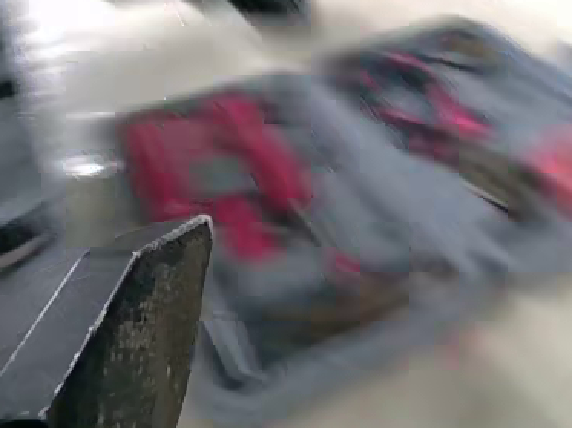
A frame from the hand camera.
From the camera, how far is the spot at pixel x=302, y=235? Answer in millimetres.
261 millimetres
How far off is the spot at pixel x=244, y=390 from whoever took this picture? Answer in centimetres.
20.9 centimetres
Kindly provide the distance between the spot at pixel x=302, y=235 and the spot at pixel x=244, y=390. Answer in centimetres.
7.6 centimetres
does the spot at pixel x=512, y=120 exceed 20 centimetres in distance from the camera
yes
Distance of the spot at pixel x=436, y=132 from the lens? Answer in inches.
11.6 inches
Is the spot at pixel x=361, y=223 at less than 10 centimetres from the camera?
no
